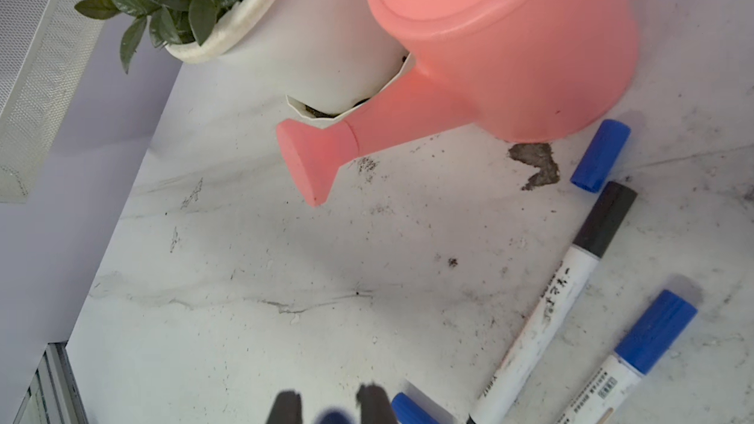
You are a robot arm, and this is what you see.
Question: In a list sorted by increasing x-coordinate, would an object exactly at the image centre come before or after the black-capped pen near column 551, row 310?
Answer: before

Question: If the image is read out row by row starting from the top, is the black-capped pen near column 551, row 310 reached after the blue-capped pen near column 588, row 415?
Answer: no

Question: If this photo were rotated 90 degrees clockwise, would the black-capped pen near column 551, row 310 end up nearer the top or bottom?
Answer: bottom

